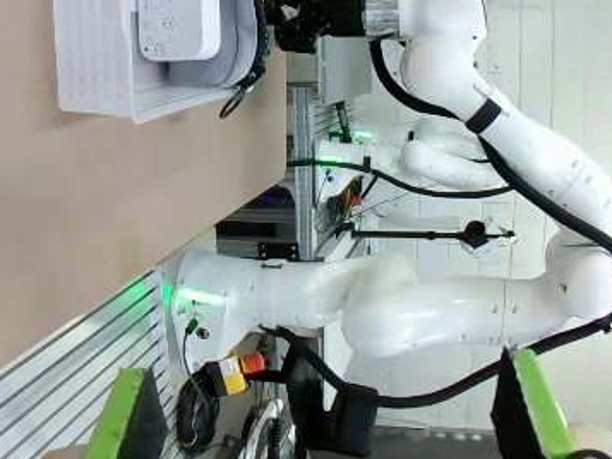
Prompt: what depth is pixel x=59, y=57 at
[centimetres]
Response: Roughly 45.1 centimeters.

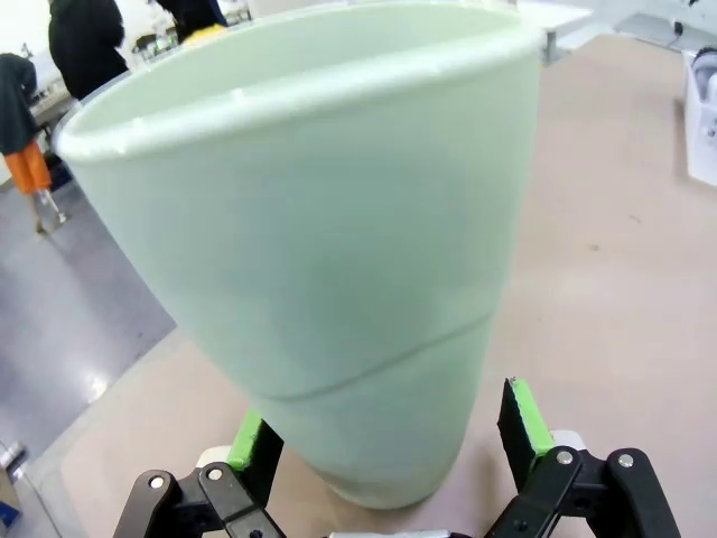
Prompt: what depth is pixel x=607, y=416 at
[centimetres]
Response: Roughly 15.9 centimeters.

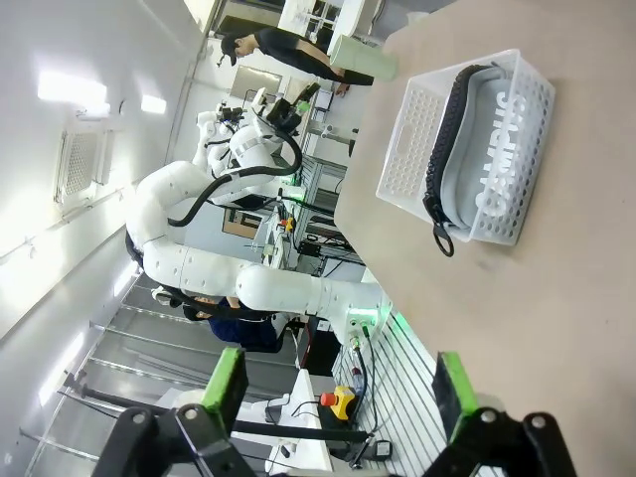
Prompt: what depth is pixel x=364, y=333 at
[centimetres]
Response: Roughly 95.3 centimeters.

